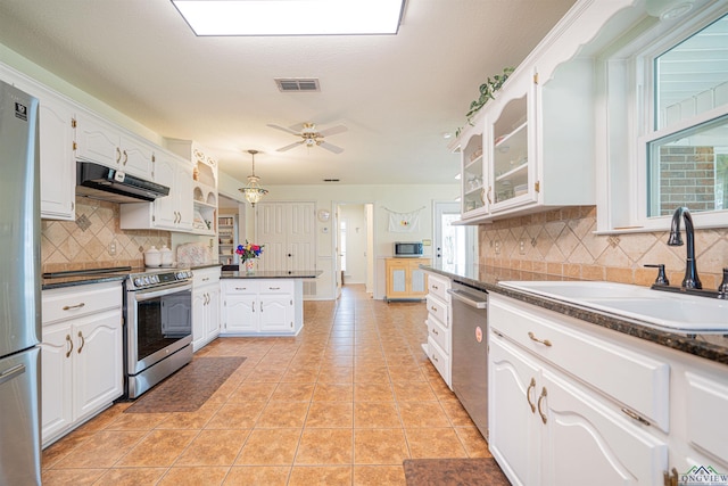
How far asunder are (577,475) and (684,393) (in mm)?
496

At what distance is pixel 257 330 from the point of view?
3766 mm

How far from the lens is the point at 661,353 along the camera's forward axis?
0.68 m

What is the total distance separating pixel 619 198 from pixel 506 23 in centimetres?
120

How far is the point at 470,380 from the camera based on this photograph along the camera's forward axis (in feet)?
6.12

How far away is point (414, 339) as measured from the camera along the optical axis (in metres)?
3.67

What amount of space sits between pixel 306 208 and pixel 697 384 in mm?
6300

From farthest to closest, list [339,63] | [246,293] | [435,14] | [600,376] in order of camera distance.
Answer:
[246,293] → [339,63] → [435,14] → [600,376]

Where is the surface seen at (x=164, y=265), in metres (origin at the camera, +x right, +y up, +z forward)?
(-2.16, -0.25, 3.33)

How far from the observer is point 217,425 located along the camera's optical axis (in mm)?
1923

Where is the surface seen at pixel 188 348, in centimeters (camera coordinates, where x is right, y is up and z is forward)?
(-167, -101, 293)

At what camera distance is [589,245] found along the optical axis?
1649mm

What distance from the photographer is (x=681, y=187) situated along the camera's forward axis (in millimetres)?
1262

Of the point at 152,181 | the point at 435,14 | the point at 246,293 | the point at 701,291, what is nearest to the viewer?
the point at 701,291

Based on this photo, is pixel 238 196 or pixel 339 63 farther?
pixel 238 196

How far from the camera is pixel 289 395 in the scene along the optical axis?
7.57ft

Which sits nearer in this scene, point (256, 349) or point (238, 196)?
point (256, 349)

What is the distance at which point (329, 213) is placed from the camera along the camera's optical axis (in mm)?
6523

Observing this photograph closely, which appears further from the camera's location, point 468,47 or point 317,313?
point 317,313

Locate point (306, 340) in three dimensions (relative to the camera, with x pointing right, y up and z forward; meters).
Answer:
(-0.68, -1.16, 3.64)

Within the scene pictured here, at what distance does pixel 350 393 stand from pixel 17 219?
2.10 meters

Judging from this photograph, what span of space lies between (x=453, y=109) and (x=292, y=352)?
2930 mm

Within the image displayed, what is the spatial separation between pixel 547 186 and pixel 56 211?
2.99 m
